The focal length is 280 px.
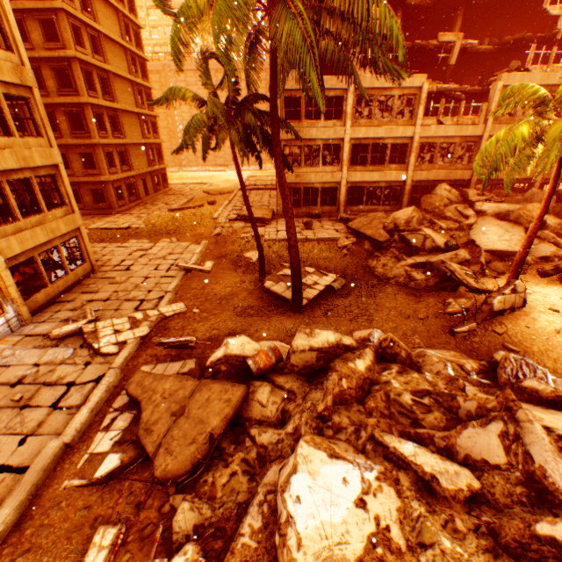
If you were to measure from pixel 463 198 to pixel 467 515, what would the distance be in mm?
22148

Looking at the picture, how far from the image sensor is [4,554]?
496 cm

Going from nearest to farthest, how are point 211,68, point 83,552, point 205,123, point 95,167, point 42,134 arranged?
1. point 83,552
2. point 205,123
3. point 42,134
4. point 95,167
5. point 211,68

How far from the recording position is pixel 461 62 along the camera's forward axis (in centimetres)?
2673

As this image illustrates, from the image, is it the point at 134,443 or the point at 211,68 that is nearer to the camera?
the point at 134,443

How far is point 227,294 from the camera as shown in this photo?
13.1 meters

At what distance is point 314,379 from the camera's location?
759cm

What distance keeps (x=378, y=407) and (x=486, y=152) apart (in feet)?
42.4

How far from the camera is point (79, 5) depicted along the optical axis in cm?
2311

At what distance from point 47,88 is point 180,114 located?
39.6 m

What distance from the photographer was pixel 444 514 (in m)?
4.12

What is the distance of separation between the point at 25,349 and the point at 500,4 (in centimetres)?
3810

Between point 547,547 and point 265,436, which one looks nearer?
point 547,547

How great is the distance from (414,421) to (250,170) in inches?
2148

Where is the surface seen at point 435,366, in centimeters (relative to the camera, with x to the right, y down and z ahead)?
(409, 226, 742)

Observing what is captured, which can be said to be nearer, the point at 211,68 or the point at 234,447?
the point at 234,447

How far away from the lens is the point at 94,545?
483cm

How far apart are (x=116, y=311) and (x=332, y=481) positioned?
11.2 meters

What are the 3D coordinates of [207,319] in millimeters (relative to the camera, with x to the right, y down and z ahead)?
(-3005, 1565, 11516)

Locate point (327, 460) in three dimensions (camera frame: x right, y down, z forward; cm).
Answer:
(75, 287, 450)

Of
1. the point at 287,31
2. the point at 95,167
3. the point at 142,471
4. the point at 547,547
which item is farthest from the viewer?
the point at 95,167

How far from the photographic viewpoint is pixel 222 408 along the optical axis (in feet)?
19.6

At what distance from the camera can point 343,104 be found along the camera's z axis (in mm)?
19516
